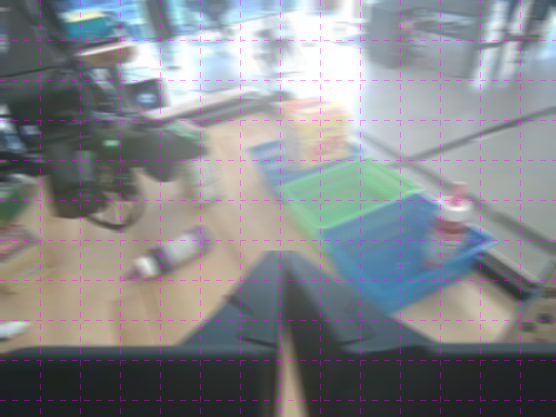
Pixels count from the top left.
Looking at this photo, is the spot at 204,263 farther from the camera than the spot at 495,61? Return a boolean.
false

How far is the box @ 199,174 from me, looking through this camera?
0.55 m

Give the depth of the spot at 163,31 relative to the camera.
4.45 m

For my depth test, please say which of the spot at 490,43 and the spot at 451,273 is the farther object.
the spot at 490,43

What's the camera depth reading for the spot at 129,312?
0.44 m

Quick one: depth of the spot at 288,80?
3.43 m

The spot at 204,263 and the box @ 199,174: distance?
0.14 m

